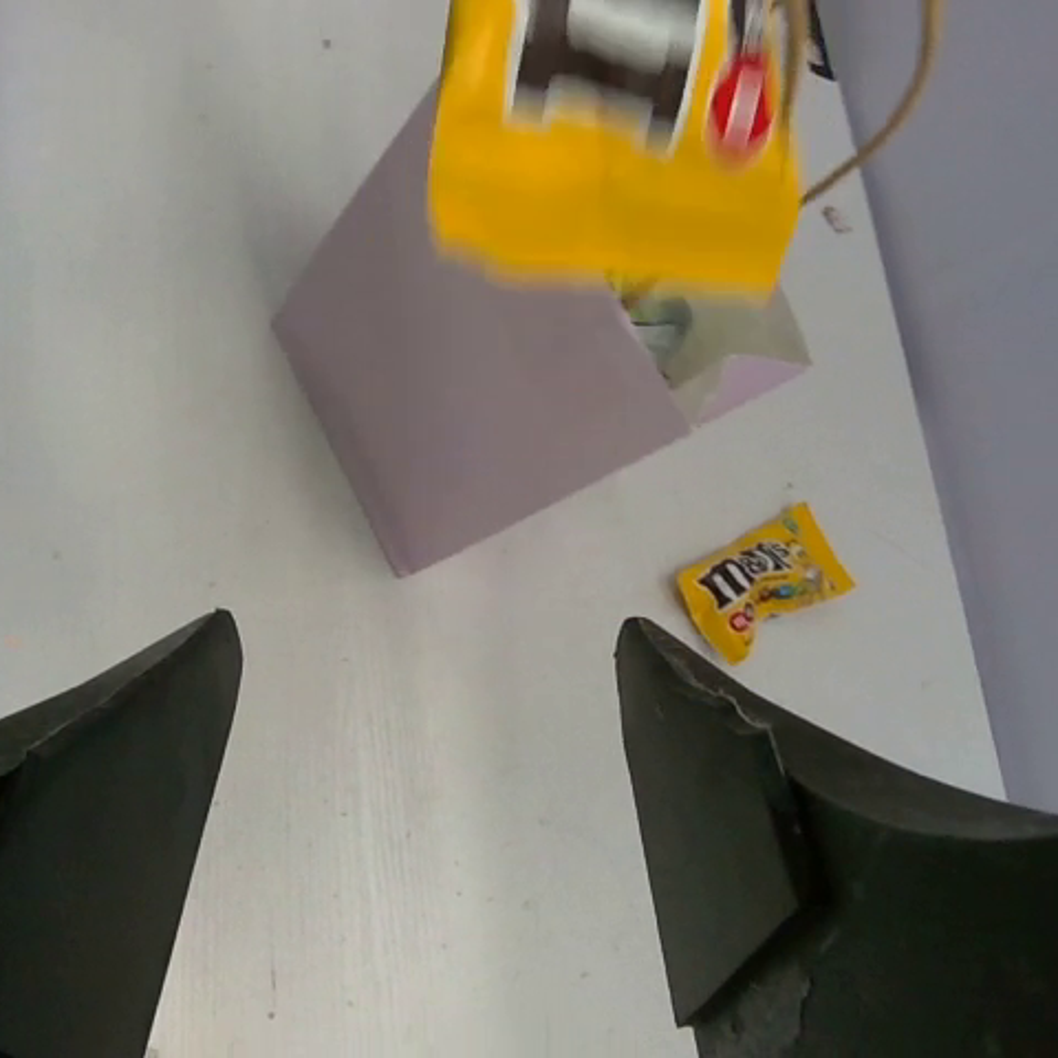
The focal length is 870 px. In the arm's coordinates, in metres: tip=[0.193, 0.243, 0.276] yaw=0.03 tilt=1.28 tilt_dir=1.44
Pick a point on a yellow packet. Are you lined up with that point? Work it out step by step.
Yellow packet: at (774, 571)
Where the gripper would land if lowered straight down: (150, 764)
Offset right in the image ≈ 0.349 m
Offset up in the image ≈ 0.134 m
Image right, in the arm's axes = (cos(yaw), sin(yaw)) = (cos(0.03), sin(0.03)) = (1.000, 0.030)
Image up, in the arm's axes = (-sin(yaw), cos(yaw)) = (-0.030, 1.000)
Move = offset right × image right + offset up × image up = 0.349 × (1.000, 0.030) + 0.134 × (-0.030, 1.000) = (0.345, 0.144) m
Target = tip + move = (0.193, 0.243) + (0.345, 0.144) = (0.538, 0.387) m
Length of the move = √(0.345² + 0.144²) = 0.374 m
Lined up (within 0.02 m)? 0.374 ≥ 0.02, so no
